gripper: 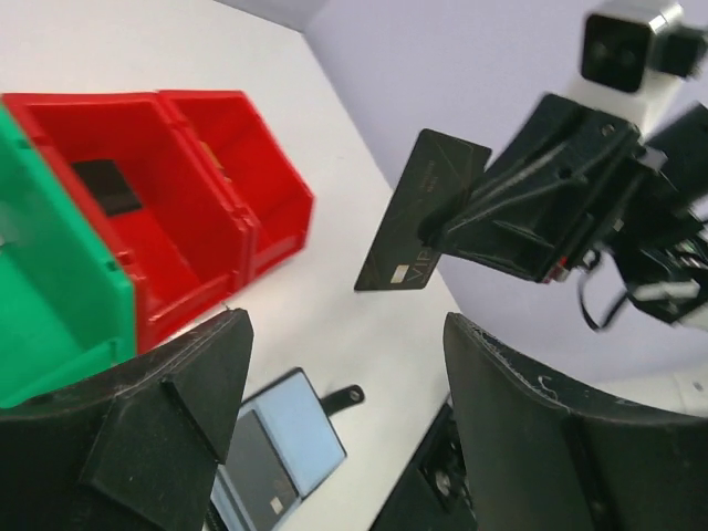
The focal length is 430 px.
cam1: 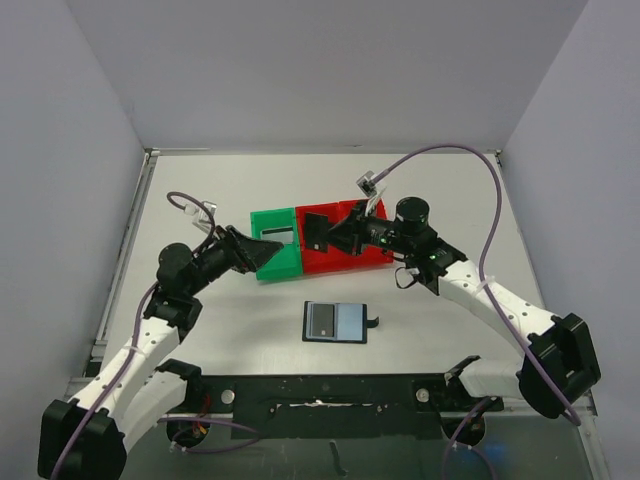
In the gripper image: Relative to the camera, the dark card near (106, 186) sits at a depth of 362 millimetres.
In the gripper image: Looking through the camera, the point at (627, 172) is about 234 millimetres away.
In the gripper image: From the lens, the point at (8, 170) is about 256 millimetres away.
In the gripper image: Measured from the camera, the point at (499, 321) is 851 millimetres away.
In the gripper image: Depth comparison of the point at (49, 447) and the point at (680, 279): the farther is the point at (680, 279).
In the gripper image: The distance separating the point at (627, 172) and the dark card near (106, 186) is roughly 382 millimetres.
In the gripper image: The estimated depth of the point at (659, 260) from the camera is 303 millimetres.
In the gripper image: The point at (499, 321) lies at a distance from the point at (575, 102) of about 661 millimetres.
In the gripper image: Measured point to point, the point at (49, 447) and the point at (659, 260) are 355 millimetres apart.
